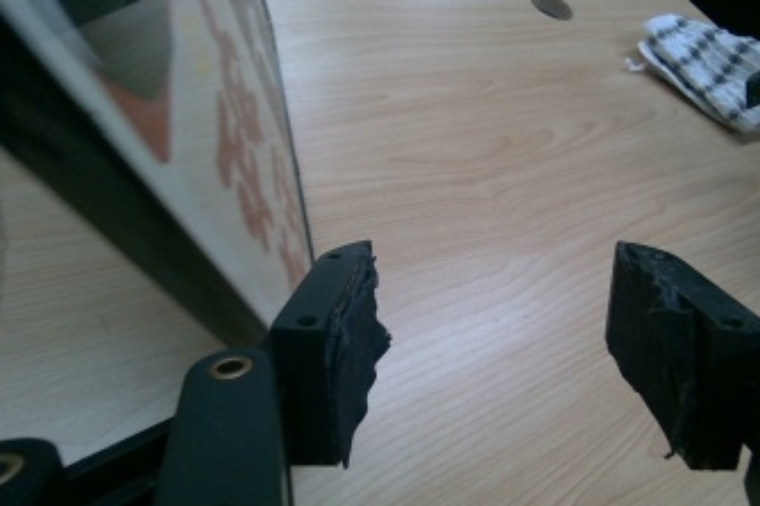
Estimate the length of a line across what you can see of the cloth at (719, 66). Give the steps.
Real size ≈ 7.0 cm
Endpoints: (699, 107), (734, 38)
Size in pixels = √((734 - 699)² + (107 - 38)²) = 77 px
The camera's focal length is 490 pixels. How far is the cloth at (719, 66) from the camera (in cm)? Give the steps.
Depth = focal length · real size / size in pixels = 490 · 7.0 / 77 = 44.5 cm
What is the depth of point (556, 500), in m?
0.231
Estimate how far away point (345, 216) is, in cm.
28.3
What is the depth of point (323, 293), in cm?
8.4
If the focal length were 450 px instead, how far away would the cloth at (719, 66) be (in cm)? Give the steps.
Depth = focal length · real size / size in pixels = 450 · 7.0 / 77 = 40.9 cm
